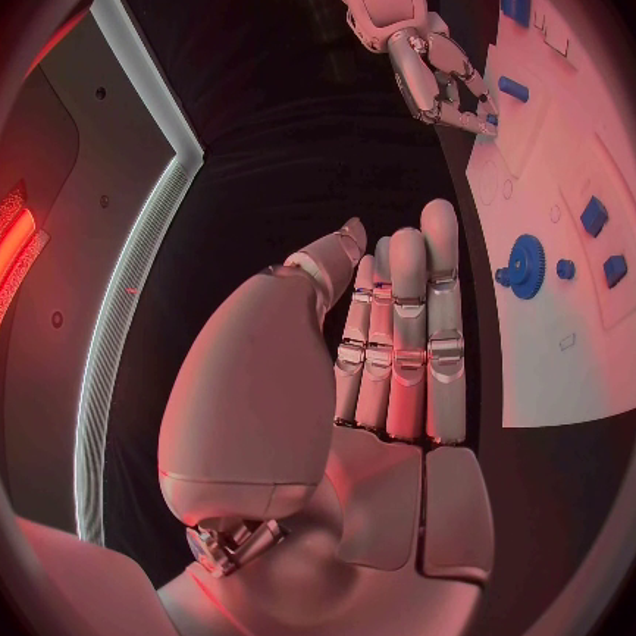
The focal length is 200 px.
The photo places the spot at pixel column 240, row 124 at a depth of 98 cm.
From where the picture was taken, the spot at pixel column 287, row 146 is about 91 cm away.
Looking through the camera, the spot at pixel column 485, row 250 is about 27 cm away.
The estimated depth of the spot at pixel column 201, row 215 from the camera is 109 cm.
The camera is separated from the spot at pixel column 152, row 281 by 114 cm.
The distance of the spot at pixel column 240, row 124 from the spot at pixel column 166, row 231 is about 80 cm.
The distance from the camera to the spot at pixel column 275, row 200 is 89 cm.
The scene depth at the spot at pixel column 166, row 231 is 116 cm.
